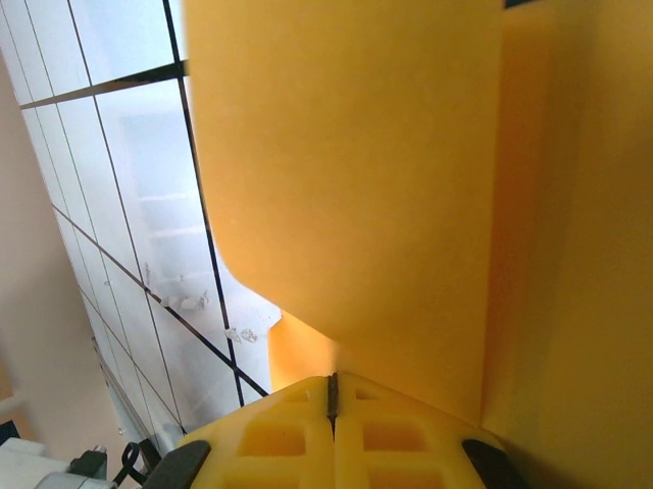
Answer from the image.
Input: What's the camera depth reading for the paper at <388, 183>?
A) 70 millimetres
B) 43 millimetres
Output: A
Input: Which is further off, the spot at <207, 214> or the spot at <341, 393>?
A) the spot at <341, 393>
B) the spot at <207, 214>
Output: B
Input: Does the gap between the lens and the spot at <508, 210> exceed 20 millimetres?
A) No
B) Yes
Output: B
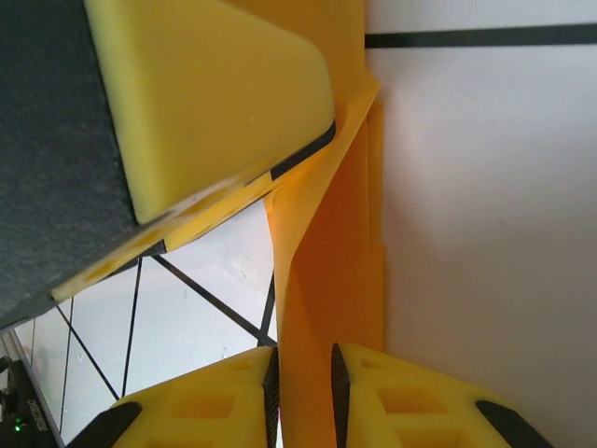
Input: What's the camera depth reading for the paper at <336, 280>?
A) 99 millimetres
B) 172 millimetres
C) 58 millimetres
D) 296 millimetres
Output: A
Input: Which is further off, the spot at <414, 75> or the spot at <201, 31>?
A) the spot at <201, 31>
B) the spot at <414, 75>
Output: B
Input: Does the gap between the lens and the spot at <141, 332> exceed 90 millimetres?
A) No
B) Yes
Output: B
